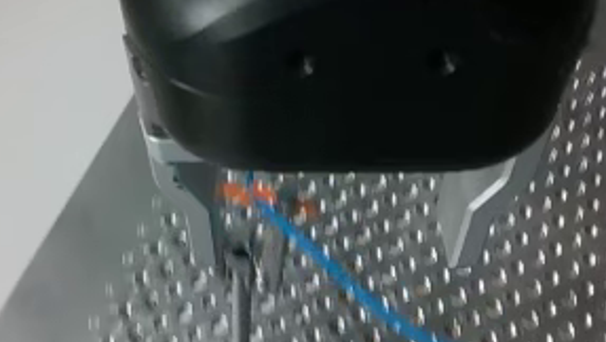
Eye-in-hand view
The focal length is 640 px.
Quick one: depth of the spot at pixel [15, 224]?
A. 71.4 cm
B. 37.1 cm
B
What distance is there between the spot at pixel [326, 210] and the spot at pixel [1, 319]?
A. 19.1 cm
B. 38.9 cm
A
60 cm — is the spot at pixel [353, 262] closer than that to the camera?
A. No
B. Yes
B
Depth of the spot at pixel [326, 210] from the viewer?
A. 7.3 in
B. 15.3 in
B
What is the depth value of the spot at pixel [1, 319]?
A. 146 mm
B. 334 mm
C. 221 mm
B
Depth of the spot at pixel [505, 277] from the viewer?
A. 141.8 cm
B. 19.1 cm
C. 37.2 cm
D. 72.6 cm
C
